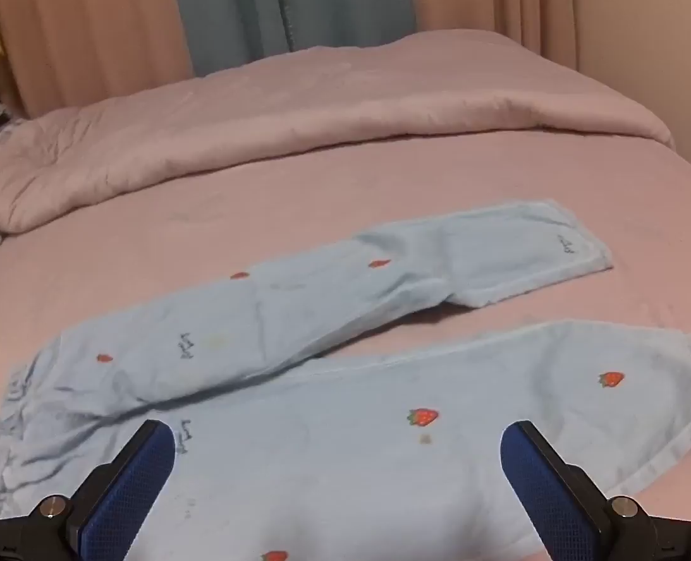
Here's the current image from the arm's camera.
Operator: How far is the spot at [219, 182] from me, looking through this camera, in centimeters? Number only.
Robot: 62.0
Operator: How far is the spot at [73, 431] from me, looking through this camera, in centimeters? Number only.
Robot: 25.9
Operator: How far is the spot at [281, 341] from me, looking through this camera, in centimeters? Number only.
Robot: 29.6
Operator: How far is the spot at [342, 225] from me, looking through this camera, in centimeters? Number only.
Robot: 46.1
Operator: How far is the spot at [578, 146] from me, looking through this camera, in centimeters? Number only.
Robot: 56.8
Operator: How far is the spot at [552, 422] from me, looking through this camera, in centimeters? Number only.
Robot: 23.3
